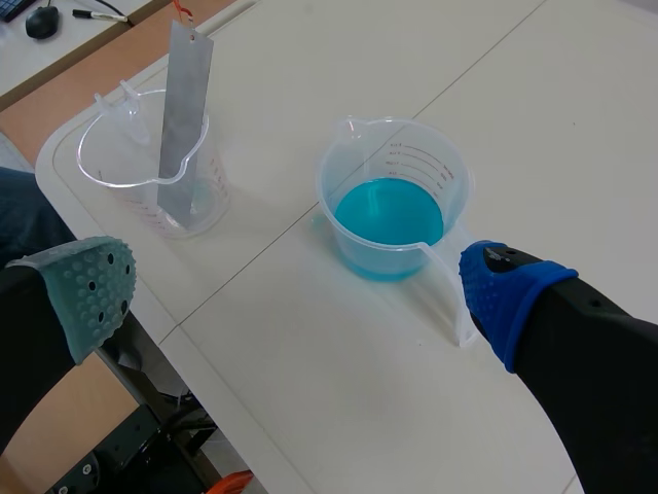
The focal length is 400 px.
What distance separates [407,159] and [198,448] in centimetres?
44.2

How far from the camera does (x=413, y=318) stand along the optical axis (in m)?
0.288

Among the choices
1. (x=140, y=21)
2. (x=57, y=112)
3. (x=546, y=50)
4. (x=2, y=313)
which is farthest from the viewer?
(x=140, y=21)

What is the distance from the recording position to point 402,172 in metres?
0.292

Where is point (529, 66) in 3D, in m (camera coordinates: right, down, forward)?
(0.187, -0.172, 0.383)

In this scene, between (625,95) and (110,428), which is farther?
(110,428)

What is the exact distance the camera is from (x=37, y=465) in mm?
466

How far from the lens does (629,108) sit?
1.146ft

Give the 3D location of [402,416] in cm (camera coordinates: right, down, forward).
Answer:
(4.4, 11.1, 26.0)

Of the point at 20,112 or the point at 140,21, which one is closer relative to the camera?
the point at 20,112

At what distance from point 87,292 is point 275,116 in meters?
0.326

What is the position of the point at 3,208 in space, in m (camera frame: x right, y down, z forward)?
(-0.747, -0.082, 0.893)

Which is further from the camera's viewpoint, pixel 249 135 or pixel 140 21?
pixel 140 21

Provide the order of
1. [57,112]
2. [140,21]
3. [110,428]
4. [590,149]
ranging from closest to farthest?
[590,149] < [110,428] < [57,112] < [140,21]

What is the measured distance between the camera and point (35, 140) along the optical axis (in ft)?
2.363

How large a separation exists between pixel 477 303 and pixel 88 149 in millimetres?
289

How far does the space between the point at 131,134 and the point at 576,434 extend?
0.342m

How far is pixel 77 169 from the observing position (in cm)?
38.5

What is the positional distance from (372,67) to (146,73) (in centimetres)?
24.2

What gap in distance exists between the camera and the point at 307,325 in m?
0.294

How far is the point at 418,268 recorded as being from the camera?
29.0 centimetres

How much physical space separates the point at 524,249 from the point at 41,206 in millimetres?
1014

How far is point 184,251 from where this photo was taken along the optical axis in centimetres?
33.2
